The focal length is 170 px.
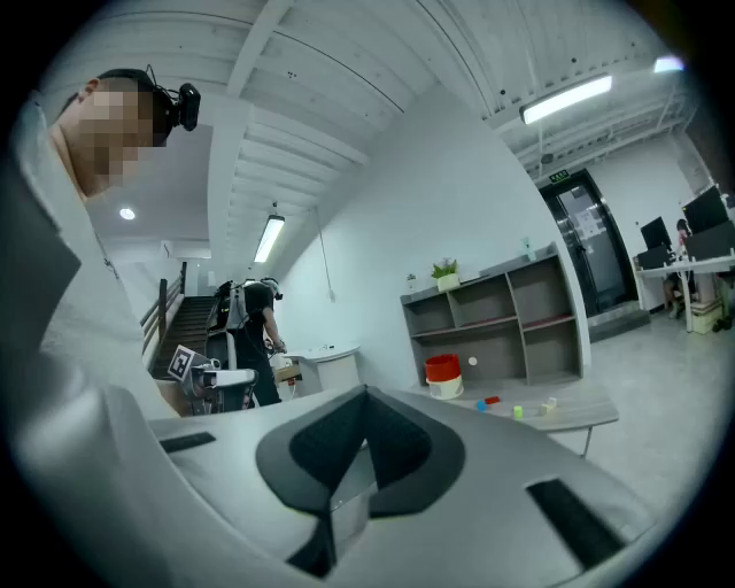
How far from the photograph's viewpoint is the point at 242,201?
166.2 centimetres

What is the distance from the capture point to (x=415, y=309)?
1168 mm

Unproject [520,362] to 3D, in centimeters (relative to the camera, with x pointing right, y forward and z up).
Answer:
(80.0, 68.8, -36.9)

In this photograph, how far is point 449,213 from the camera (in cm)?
94.9

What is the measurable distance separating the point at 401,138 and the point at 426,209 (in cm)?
72.5

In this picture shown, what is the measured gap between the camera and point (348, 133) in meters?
1.251

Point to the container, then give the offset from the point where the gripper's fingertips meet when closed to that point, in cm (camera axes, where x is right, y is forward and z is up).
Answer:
[445, 376], offset (39.1, 65.7, -36.6)

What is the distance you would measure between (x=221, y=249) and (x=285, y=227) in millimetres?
1086

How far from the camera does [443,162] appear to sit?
0.928 metres

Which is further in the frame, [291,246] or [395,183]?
[291,246]

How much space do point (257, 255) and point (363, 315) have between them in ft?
6.096

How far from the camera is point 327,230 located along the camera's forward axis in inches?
76.04

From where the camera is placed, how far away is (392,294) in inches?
51.34

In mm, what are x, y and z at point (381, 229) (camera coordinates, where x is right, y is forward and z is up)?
(118, 1352, 508)

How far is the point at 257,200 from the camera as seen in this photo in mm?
1737

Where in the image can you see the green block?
(518, 412)

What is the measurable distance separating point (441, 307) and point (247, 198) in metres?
2.311

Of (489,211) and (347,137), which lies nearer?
(489,211)

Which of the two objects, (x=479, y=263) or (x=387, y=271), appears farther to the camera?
(x=387, y=271)
